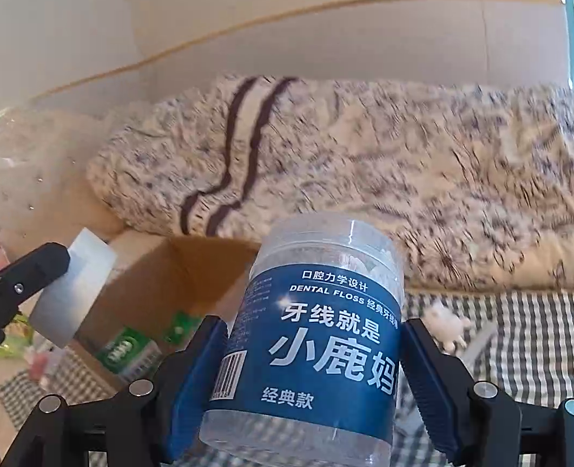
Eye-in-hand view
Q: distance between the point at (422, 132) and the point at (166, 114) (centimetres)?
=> 82.1
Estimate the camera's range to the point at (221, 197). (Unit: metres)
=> 0.833
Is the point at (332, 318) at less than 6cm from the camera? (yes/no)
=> no
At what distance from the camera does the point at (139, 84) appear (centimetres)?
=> 166.5
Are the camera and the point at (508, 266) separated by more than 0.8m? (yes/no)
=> no
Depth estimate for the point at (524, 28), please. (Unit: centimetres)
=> 78.6
